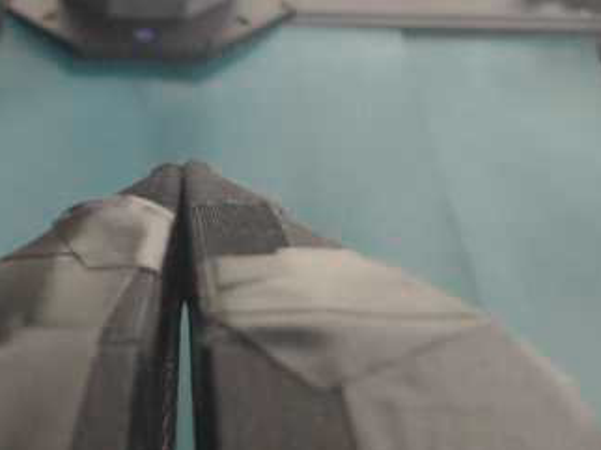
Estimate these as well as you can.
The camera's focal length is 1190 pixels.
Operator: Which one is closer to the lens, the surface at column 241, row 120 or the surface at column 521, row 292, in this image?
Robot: surface at column 521, row 292
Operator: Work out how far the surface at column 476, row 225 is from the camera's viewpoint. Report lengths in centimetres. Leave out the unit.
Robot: 65.2
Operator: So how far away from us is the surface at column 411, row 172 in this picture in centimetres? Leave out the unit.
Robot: 68.4
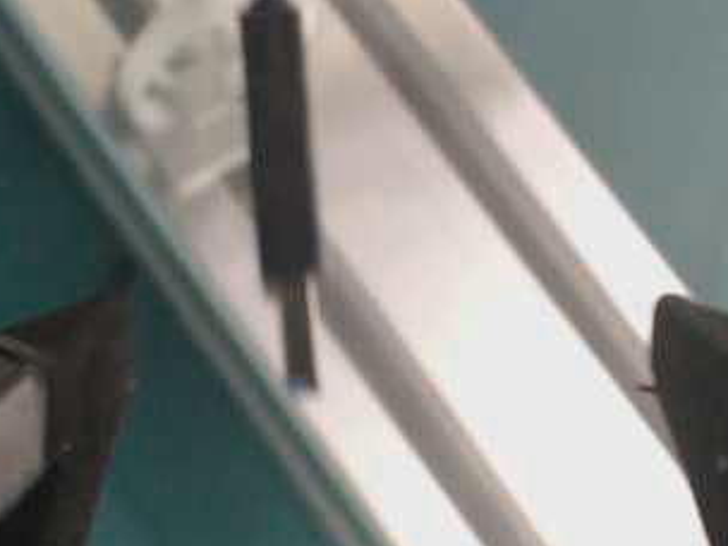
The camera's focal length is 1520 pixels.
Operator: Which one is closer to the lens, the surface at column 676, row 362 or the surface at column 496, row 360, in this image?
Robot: surface at column 676, row 362
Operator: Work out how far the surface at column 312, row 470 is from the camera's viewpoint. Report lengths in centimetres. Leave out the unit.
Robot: 20.5
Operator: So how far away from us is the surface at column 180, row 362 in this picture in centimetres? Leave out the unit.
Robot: 22.9
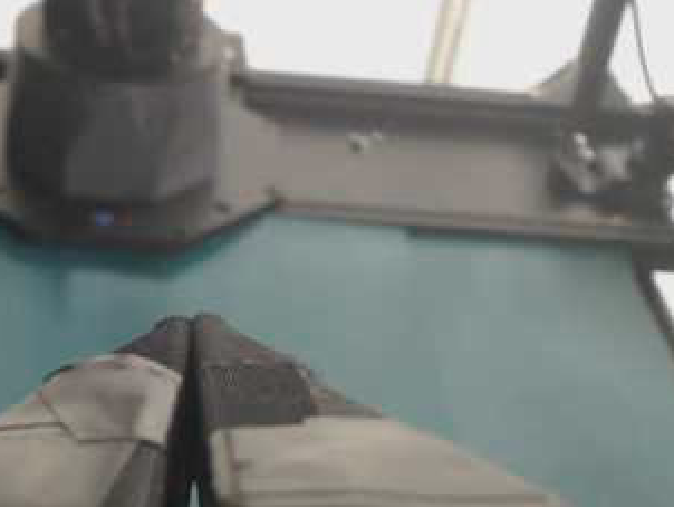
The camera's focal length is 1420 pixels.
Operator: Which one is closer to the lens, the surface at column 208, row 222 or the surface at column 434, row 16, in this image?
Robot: surface at column 208, row 222
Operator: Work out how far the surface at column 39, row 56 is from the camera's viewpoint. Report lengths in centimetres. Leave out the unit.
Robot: 73.8
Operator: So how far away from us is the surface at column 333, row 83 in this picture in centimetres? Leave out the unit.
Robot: 95.8
